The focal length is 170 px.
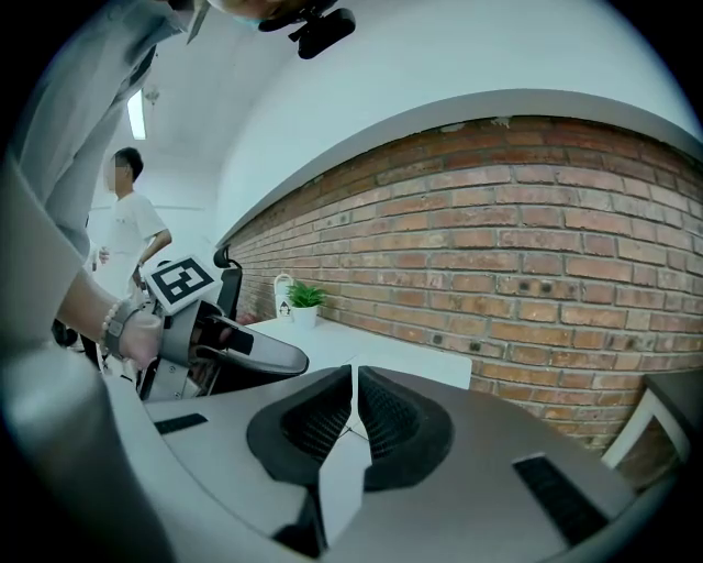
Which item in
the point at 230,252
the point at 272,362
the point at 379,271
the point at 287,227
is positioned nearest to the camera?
the point at 272,362

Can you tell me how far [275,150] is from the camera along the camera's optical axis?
2.689 ft

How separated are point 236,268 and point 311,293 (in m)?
0.855

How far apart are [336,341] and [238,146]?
104.64 inches

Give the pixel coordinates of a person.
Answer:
[126, 220]

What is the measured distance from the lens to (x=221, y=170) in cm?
244.9

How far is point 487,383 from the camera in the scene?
369mm

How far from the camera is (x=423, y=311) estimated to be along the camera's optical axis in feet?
1.632

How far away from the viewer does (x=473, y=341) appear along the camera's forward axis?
1.314 ft

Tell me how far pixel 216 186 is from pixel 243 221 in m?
2.743

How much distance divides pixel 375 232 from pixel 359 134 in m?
0.347

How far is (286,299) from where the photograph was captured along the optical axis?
0.723 metres

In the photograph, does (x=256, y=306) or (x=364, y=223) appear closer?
(x=364, y=223)

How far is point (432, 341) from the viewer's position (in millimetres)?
480

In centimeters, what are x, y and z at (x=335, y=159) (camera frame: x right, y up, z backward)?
(-7.6, 50.4, -59.3)

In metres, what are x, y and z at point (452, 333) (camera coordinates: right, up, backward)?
(0.293, -0.156, -0.442)

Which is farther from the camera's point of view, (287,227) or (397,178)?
(287,227)

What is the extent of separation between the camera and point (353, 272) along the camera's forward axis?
67.2cm
